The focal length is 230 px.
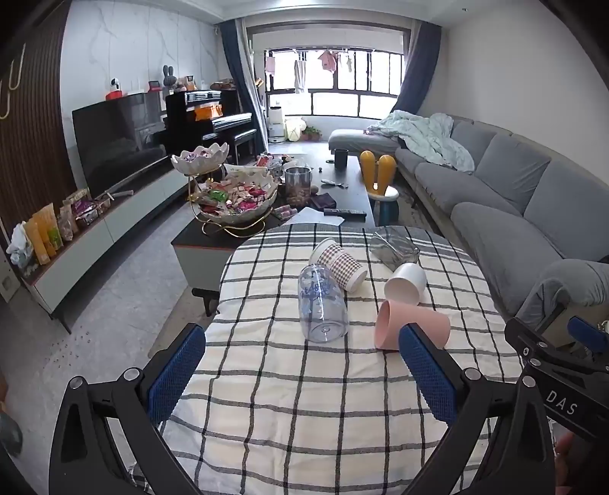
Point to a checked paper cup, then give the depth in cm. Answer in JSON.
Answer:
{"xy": [338, 264], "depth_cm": 40.8}

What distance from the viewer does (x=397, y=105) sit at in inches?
100.03

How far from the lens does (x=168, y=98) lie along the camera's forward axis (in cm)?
168.3

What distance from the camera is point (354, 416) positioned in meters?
0.247

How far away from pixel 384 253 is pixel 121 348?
1152mm

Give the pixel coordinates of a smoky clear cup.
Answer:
[394, 247]

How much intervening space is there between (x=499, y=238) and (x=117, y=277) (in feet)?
6.927

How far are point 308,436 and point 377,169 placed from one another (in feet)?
4.706

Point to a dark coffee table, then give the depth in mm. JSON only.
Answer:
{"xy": [353, 195], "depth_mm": 1006}

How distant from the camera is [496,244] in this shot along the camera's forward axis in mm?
701

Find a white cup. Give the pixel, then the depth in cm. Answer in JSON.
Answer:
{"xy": [406, 283], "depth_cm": 35.9}

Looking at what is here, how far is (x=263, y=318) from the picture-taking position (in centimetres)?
38.0

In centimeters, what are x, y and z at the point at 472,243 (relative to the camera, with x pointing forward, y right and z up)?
(84.6, 76.8, 7.0)

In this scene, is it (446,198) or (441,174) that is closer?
(446,198)

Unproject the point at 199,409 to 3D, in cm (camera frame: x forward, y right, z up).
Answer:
(24.8, -13.9, -20.5)

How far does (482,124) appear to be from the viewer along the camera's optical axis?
157.4 centimetres

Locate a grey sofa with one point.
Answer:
(514, 198)

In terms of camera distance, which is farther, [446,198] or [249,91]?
[249,91]

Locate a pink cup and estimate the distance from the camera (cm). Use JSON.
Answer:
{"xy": [415, 314], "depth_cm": 29.6}

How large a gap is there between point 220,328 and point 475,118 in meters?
3.030

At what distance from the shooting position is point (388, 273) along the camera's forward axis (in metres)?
0.459

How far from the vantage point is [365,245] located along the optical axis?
0.537 metres
